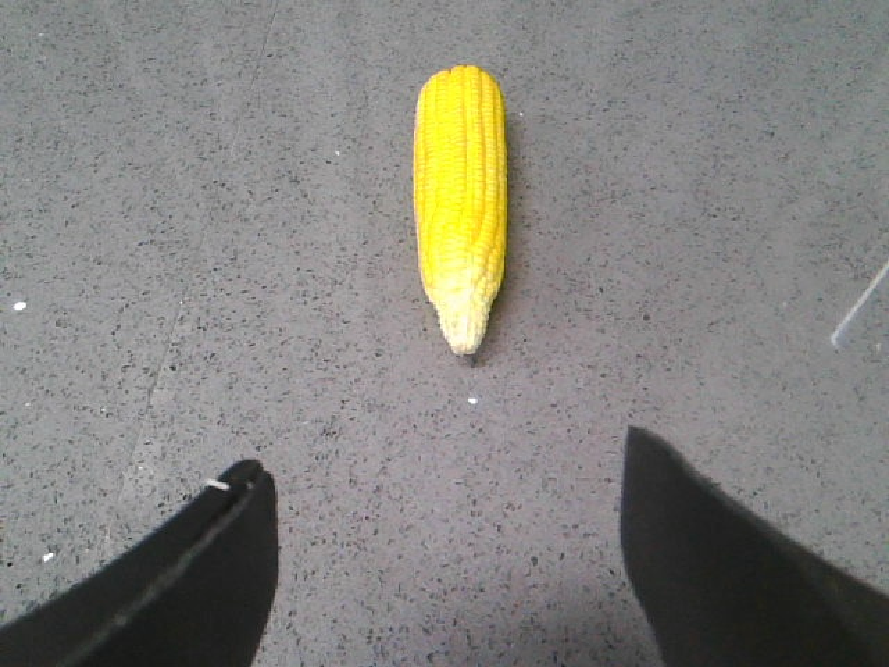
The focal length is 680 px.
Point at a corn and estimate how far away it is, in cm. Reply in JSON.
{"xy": [461, 117], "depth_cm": 36.7}
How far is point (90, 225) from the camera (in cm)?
37.5
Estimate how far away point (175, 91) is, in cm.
44.5
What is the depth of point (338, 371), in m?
0.328
